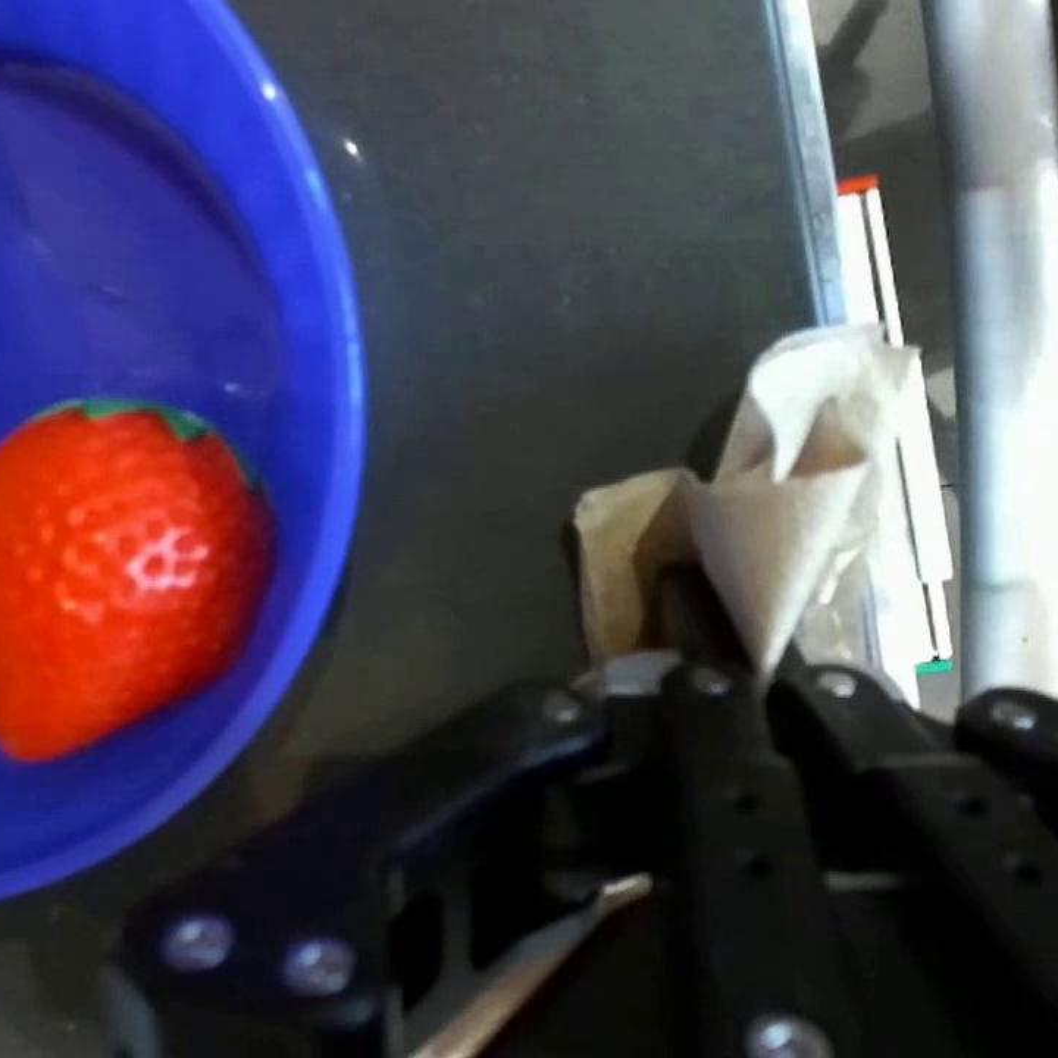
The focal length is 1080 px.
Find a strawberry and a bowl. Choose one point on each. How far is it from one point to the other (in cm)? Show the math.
Strawberry: pixel (103, 581), depth ≈ 13.4 cm
Bowl: pixel (256, 190), depth ≈ 15.0 cm
Difference across the image ≈ 5.6 cm
Depth difference = 15.0 - 13.4 = 1.6 cm
Straight-line distance = √(difference across the image² + depth difference²) = √(5.6² + 1.6²) = 5.8 cm
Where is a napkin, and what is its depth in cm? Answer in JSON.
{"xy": [808, 476], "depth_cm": 13.7}
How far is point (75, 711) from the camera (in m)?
0.137
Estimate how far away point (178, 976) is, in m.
0.081
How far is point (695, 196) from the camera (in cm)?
16.2
